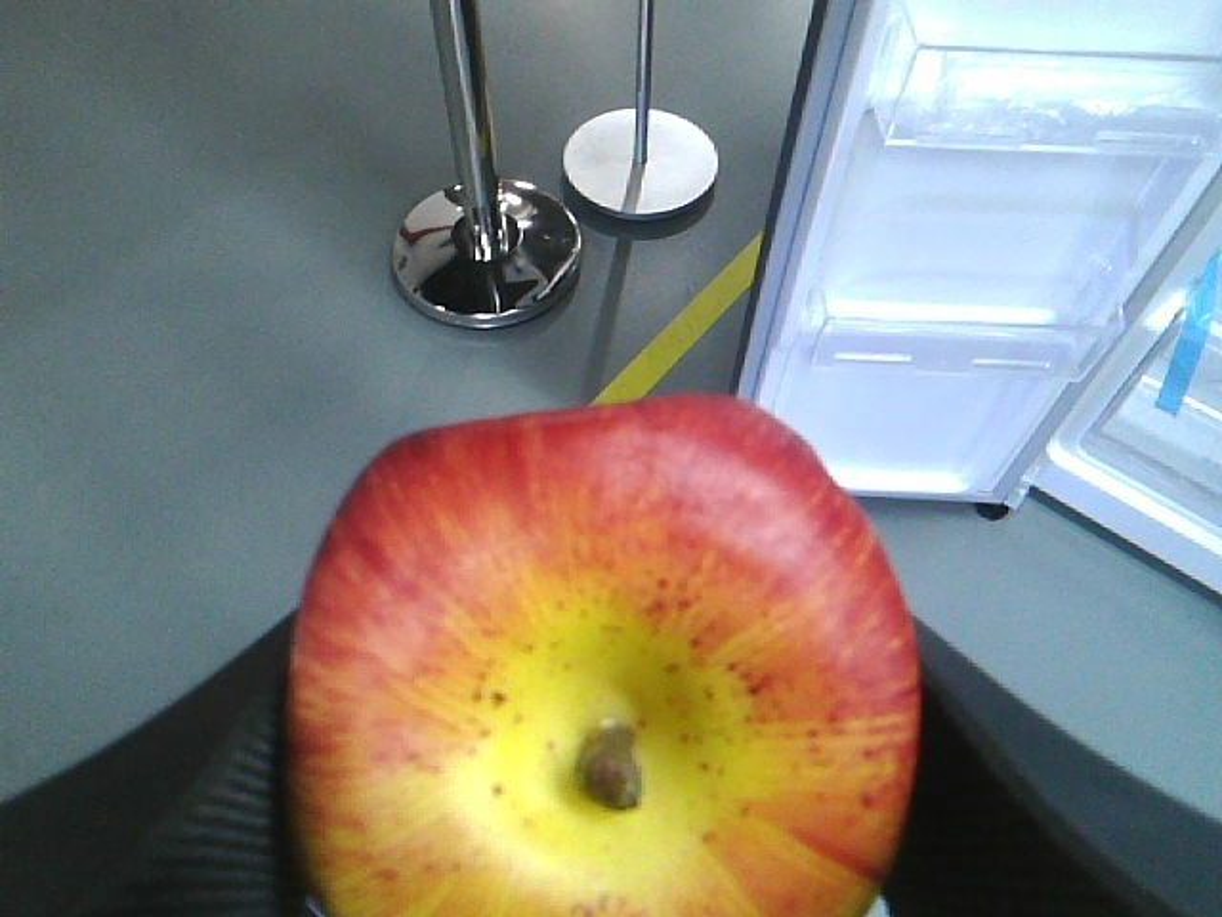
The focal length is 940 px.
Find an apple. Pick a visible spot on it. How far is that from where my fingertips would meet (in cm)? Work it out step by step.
Where the fingertips would meet: pixel (609, 659), depth ≈ 12.0 cm
Apple: pixel (602, 650), depth ≈ 9.3 cm
Forward = object depth − fingertip depth = 9.3 − 12.0 = -2.7 cm
Right of the fingertips ≈ -0.1 cm
Down from the fingertips ≈ -0.8 cm
Straight-line distance = √(forward² + right² + down²) = √((-2.7)² + (-0.1)² + (-0.8)²) = 2.8 cm
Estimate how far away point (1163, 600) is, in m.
1.335
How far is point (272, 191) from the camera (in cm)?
169.4
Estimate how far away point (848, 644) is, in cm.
9.1
